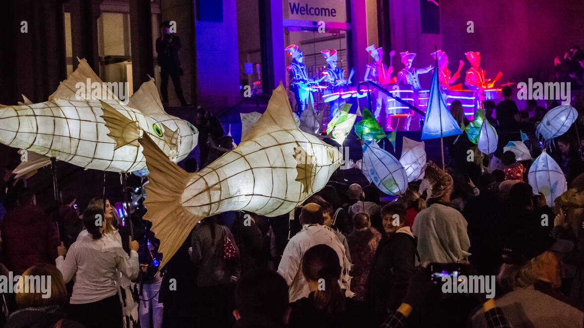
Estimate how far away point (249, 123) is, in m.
8.922
